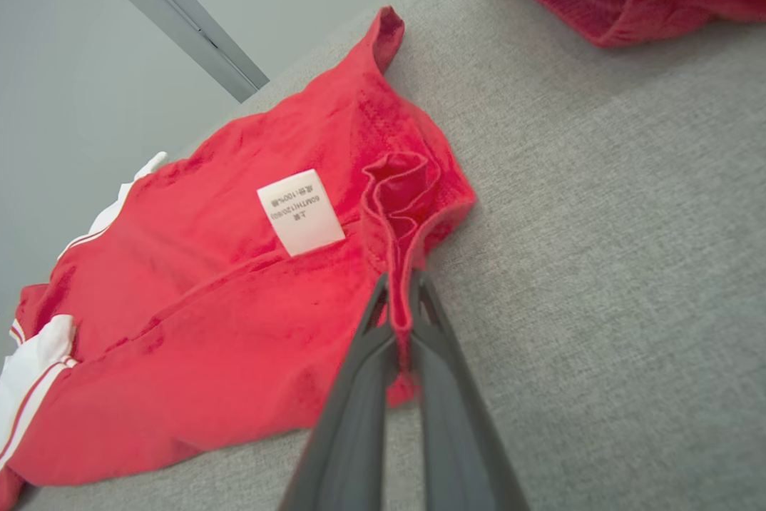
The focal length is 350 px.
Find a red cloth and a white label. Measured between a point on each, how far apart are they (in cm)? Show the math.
Red cloth: at (639, 17), depth ≈ 12.2 cm
White label: at (294, 198), depth ≈ 14.3 cm
Gap across the image ≈ 14.4 cm
Depth gap = 14.3 − 12.2 = 2.1 cm
Straight-line distance = √(gap across the image² + depth gap²) = √(14.4² + 2.1²) = 14.6 cm
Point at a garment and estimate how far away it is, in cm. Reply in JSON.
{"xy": [215, 319], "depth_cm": 16.8}
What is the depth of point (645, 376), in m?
0.096
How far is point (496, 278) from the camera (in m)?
0.127
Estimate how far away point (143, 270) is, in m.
0.243
